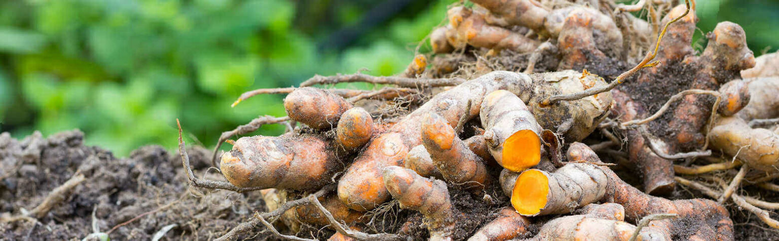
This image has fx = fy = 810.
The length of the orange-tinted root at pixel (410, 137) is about 100 mm.
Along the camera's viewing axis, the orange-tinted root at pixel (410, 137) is 370 mm out.
